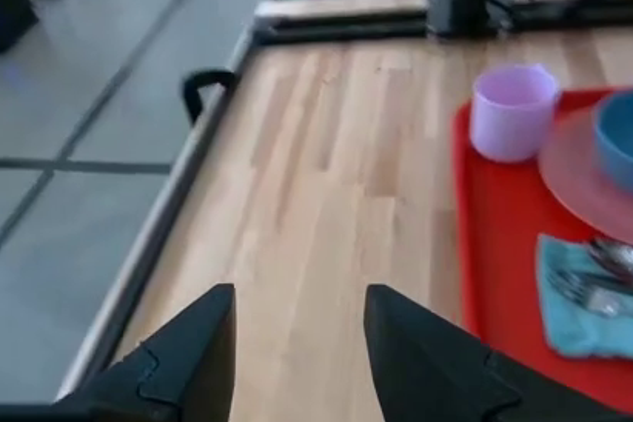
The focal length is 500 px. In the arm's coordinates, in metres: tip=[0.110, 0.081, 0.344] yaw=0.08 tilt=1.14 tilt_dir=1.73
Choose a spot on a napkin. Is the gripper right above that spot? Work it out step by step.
Napkin: at (586, 334)
Going straight down, the gripper lands: below the image
Gap right in the image ≈ 0.218 m
Gap up in the image ≈ 0.179 m
Image right, in the arm's axes = (cos(yaw), sin(yaw)) = (cos(0.08), sin(0.08)) = (0.997, 0.080)
Image up, in the arm's axes = (-sin(yaw), cos(yaw)) = (-0.080, 0.997)
Move = gap right * image right + gap up * image up = 0.218 * (0.997, 0.080) + 0.179 * (-0.080, 0.997) = (0.203, 0.196) m
Goal = tip + move = (0.110, 0.081) + (0.203, 0.196) = (0.313, 0.277) m
Length of the move = sqrt(0.203^2 + 0.196^2) = 0.282 m
Lined up (within 0.02 m)? 0.282 >= 0.02, so no
